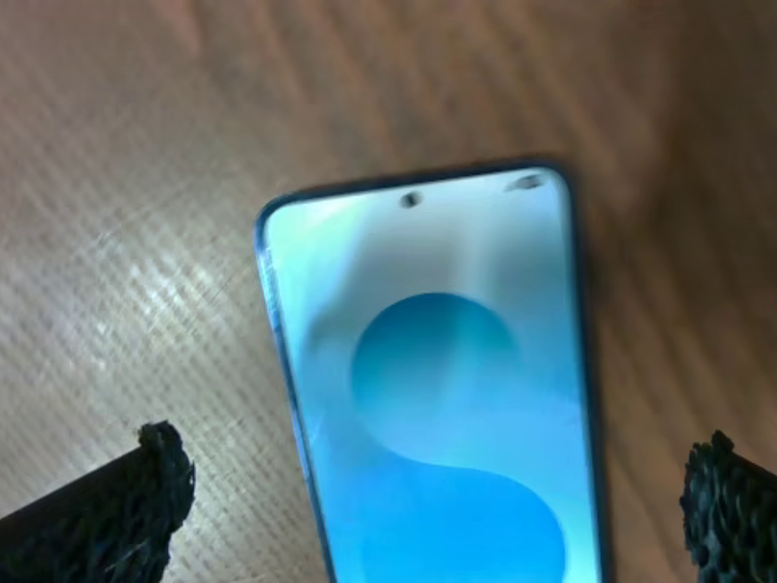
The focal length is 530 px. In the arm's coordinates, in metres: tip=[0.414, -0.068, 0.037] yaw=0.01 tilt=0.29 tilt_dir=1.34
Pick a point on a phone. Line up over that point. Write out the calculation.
Phone: at (423, 282)
Where the gripper would land: (422, 397)
Offset right in the image ≈ -0.001 m
Offset up in the image ≈ 0.029 m
Image right, in the arm's axes = (cos(yaw), sin(yaw)) = (cos(0.01), sin(0.01)) = (1.000, 0.010)
Image up, in the arm's axes = (-sin(yaw), cos(yaw)) = (-0.010, 1.000)
Move = offset right * image right + offset up * image up = -0.001 * (1.000, 0.010) + 0.029 * (-0.010, 1.000) = (-0.001, 0.029) m
Target = tip + move = (0.414, -0.068) + (-0.001, 0.029) = (0.413, -0.039) m
Distance to move = sqrt((-0.001)^2 + 0.029^2) = 0.029 m
Already lined up (within 0.02 m)? 0.029 >= 0.02, so no
